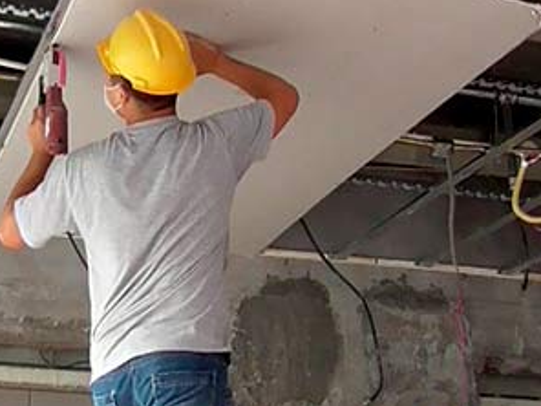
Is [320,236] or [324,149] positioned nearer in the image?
[324,149]

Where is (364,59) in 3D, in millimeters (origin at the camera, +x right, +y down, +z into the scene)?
(207, -317, 2575)

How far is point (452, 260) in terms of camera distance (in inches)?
159

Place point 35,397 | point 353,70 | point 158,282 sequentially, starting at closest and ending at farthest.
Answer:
point 158,282, point 353,70, point 35,397

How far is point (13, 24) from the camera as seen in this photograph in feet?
8.52

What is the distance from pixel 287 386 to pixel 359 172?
29.7 inches

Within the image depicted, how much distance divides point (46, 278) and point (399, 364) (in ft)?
4.01

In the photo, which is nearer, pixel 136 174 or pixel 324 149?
pixel 136 174

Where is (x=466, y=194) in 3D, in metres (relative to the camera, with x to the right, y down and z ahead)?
(0.59, -0.03, 3.54)

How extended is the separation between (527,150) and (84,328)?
1469 millimetres

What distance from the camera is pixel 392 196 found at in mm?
3951

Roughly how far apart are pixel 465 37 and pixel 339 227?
1515 mm

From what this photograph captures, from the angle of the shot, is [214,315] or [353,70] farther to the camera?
[353,70]

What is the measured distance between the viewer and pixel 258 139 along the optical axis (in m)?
2.29

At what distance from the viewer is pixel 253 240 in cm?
376

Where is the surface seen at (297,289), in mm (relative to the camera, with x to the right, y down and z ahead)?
(88, 289, 3933)

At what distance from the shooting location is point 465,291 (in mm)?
4153

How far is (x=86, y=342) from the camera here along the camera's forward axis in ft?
12.3

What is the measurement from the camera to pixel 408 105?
281 cm

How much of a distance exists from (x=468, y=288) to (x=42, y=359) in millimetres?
1498

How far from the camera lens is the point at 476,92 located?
2.98m

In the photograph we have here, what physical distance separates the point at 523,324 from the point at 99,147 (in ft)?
7.80

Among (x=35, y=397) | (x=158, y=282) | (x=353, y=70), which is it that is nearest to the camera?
(x=158, y=282)
